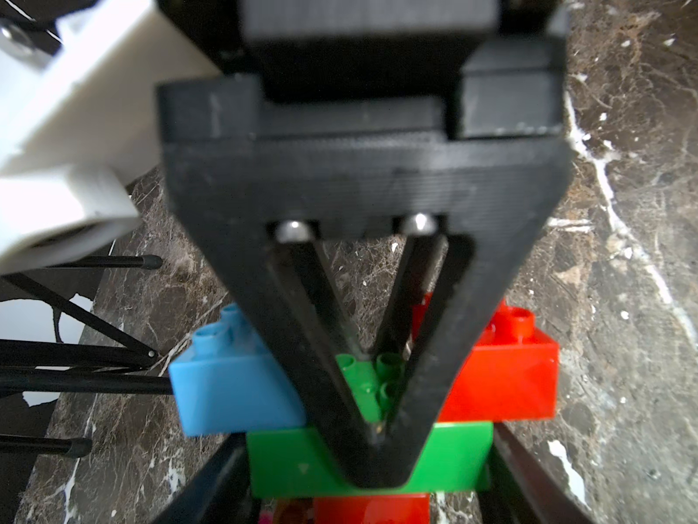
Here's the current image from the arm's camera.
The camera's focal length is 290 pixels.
* **more distant: the point at column 585, row 17 or the green bar near column 296, row 462:** point at column 585, row 17
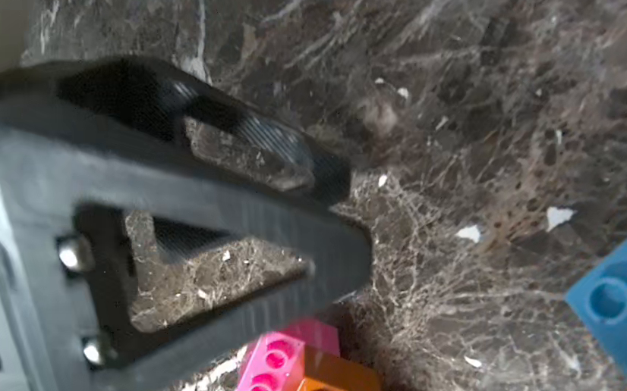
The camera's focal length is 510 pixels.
* **more distant: the point at column 587, row 89 or the point at column 233, row 254:** point at column 233, row 254
